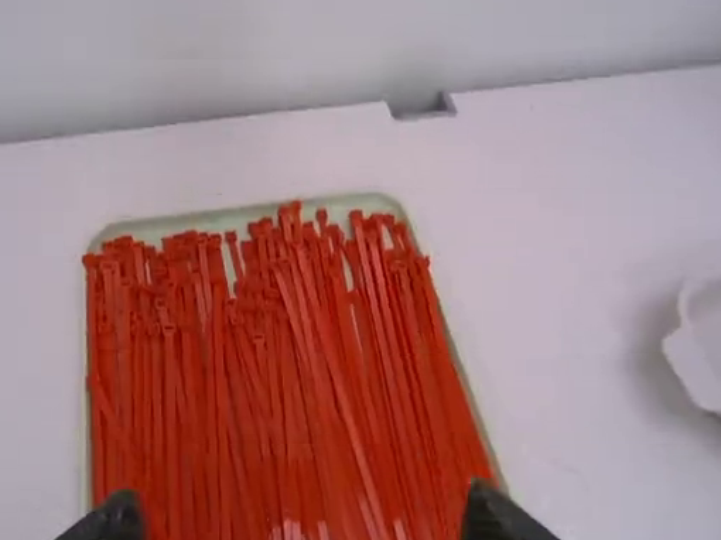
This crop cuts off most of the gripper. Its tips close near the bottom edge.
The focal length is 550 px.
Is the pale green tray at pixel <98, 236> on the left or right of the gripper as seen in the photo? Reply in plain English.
My answer: left.
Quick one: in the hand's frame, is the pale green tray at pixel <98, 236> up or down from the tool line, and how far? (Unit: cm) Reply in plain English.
It's 6.7 cm down in the gripper's frame.
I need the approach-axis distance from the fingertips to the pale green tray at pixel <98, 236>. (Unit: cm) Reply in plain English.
Roughly 35.4 cm.
